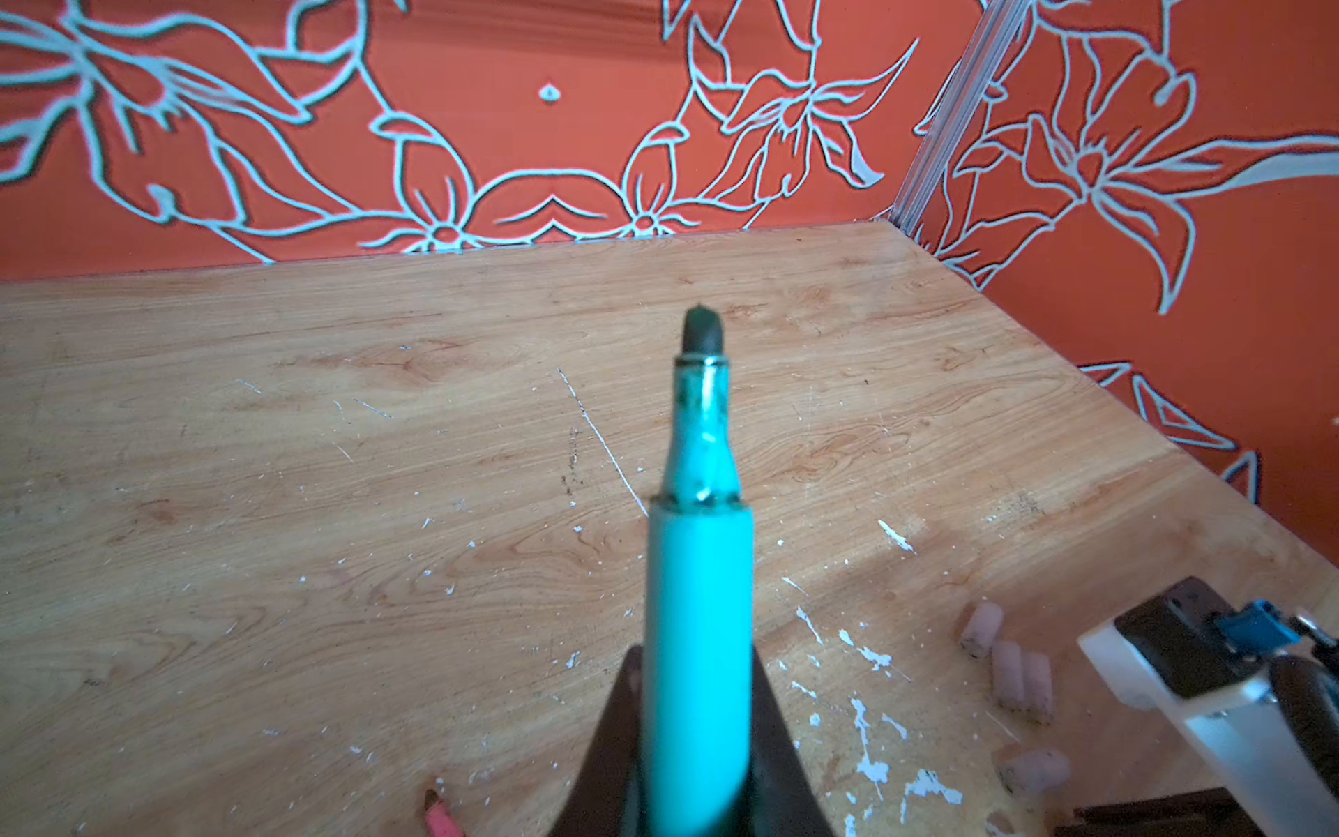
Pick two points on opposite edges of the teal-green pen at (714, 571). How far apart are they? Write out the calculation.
Real size ≈ 1.4 cm
Opposite edges: (647, 570), (753, 573)
Size in pixels = √((753 - 647)² + (573 - 570)²) = 106 px
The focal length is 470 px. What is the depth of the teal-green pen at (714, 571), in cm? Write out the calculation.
Depth = focal length · real size / size in pixels = 470 · 1.4 / 106 = 6.2 cm
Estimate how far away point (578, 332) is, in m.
0.440
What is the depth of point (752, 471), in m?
0.366
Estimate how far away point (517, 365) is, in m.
0.398
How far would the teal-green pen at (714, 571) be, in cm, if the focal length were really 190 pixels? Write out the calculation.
Depth = focal length · real size / size in pixels = 190 · 1.4 / 106 = 2.5 cm
